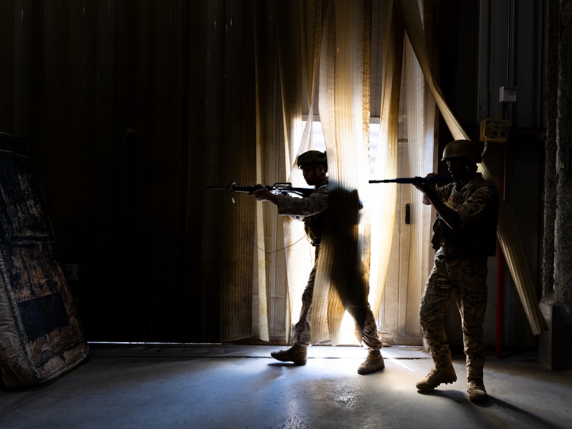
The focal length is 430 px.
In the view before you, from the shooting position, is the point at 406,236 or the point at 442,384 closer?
the point at 442,384

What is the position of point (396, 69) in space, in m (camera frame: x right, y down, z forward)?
(0.95, -1.25, 3.65)

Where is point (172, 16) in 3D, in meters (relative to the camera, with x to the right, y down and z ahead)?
(-0.97, -1.71, 3.67)

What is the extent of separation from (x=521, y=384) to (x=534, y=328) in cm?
44

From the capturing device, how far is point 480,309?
2767 millimetres

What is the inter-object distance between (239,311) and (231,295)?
158 mm

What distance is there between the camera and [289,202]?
3.09 m

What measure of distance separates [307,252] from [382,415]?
145cm

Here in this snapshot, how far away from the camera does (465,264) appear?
9.12 feet

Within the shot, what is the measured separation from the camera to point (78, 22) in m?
3.63

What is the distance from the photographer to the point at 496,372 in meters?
3.30

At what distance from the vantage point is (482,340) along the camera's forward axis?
2.82m

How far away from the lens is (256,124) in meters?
3.62

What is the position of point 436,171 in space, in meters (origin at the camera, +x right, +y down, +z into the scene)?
(1.28, -0.36, 3.59)

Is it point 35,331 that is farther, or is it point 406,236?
point 406,236

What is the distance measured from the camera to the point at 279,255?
12.3ft

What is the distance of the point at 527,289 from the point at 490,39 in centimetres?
218

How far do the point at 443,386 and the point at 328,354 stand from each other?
955 mm

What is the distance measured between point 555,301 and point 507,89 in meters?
1.82

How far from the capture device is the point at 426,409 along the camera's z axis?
2.60 metres
